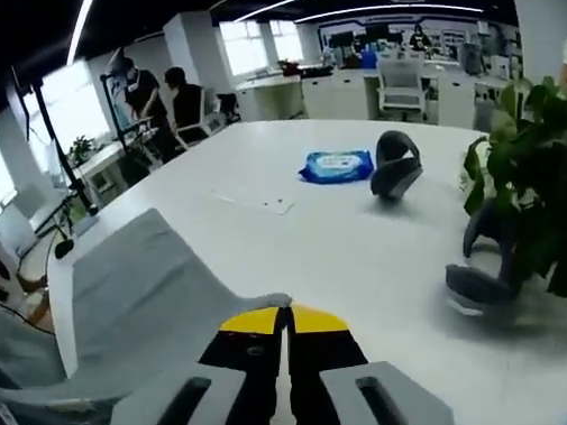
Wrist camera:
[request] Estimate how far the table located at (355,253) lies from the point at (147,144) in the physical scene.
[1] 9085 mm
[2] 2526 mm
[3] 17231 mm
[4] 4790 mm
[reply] 2
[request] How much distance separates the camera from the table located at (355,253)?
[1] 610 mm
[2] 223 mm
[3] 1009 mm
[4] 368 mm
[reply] 4
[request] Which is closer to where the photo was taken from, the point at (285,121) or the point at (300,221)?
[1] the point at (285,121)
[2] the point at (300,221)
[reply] 2
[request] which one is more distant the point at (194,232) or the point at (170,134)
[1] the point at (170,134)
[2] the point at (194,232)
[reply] 1
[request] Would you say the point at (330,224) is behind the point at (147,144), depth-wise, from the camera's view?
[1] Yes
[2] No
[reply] 2
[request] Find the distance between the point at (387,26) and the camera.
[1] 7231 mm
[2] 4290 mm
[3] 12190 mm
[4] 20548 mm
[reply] 2
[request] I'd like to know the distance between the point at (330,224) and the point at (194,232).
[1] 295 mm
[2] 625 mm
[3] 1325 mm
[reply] 1
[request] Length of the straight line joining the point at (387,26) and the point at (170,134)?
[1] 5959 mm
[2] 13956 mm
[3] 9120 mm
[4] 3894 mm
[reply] 1
